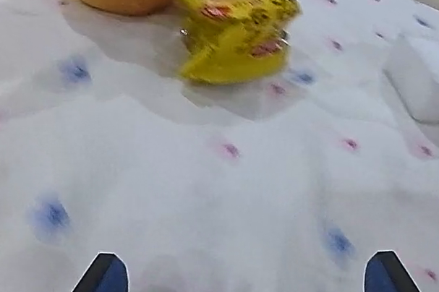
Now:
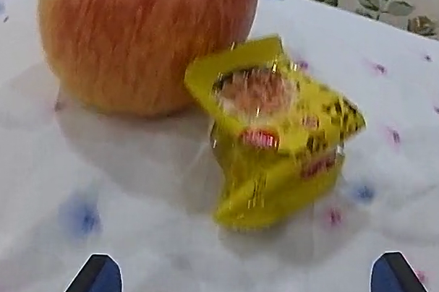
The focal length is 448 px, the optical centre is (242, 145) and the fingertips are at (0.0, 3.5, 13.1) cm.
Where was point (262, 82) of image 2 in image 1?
out of view
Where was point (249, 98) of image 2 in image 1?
out of view
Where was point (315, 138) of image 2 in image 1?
[258, 11]
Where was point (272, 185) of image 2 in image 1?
[225, 49]
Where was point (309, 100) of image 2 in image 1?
out of view
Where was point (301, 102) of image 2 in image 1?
out of view
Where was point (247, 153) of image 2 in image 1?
[207, 29]
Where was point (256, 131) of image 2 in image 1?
[212, 7]
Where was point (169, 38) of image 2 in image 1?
out of view
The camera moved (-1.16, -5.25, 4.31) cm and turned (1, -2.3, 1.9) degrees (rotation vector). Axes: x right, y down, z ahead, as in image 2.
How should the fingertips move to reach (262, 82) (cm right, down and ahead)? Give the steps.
In image 1: out of view, so can't triangulate
Depth: about 15.8 cm
Right of the camera = (x - centre x) * depth / focal length = (262 - 242) * 15.8 / 448 = 0.7 cm
Down from the camera = (y - centre y) * depth / focal length = (82 - 145) * 15.8 / 448 = -2.2 cm
From the fingertips = (right, down, depth) - fingertips = (0.7, -2.2, 15.8) - (0.0, 3.5, 13.1) = (0.7, -5.7, 2.7) cm
Between the fingers? no
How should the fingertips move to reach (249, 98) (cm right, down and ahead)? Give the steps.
In image 1: out of view, so can't triangulate
Depth: about 15.2 cm
Right of the camera = (x - centre x) * depth / focal length = (249 - 242) * 15.2 / 448 = 0.2 cm
Down from the camera = (y - centre y) * depth / focal length = (98 - 145) * 15.2 / 448 = -1.6 cm
From the fingertips = (right, down, depth) - fingertips = (0.2, -1.6, 15.2) - (0.0, 3.5, 13.1) = (0.2, -5.1, 2.1) cm
Between the fingers? no
